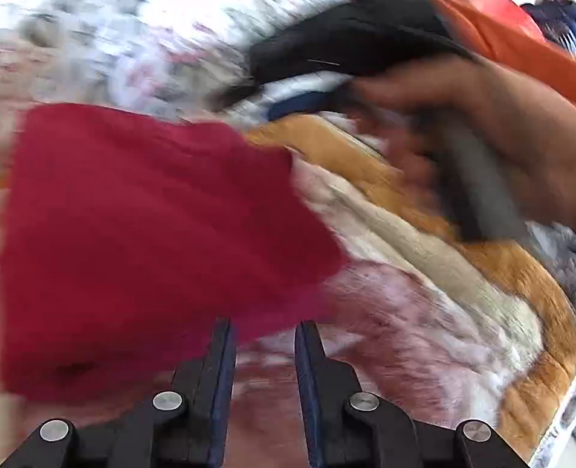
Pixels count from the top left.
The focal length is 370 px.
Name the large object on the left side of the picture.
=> A red cloth.
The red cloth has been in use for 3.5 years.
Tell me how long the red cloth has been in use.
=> 3.5 years
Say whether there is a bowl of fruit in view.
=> No, there is no bowl of fruit in view.
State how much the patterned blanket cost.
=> Can't tell from the photo.
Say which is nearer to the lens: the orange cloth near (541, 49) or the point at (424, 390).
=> From the camera's viewpoint, the closer of the orange cloth near (541, 49) and the point at (424, 390) is the point at (424, 390).
